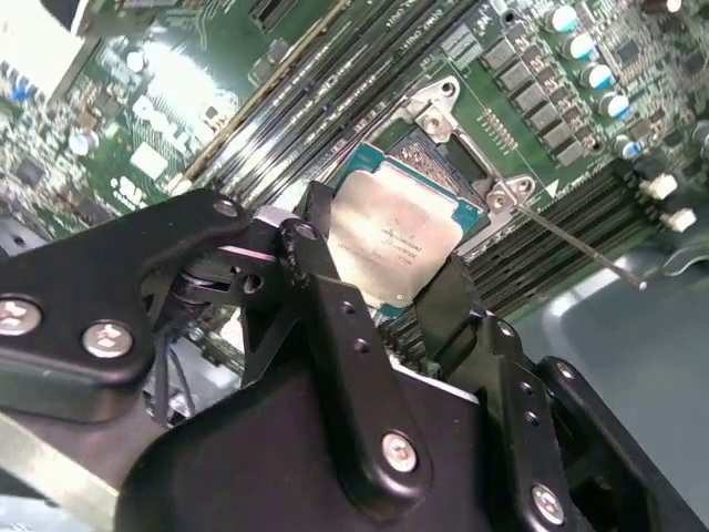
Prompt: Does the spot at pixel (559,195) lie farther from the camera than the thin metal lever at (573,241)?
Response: yep

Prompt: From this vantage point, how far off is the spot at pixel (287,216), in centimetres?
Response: 12.6

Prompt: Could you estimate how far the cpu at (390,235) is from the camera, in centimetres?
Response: 14.2

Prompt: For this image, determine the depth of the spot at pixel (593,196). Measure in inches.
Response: 7.7

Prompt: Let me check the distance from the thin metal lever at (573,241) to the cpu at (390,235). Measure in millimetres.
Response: 72

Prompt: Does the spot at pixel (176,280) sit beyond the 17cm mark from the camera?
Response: nope

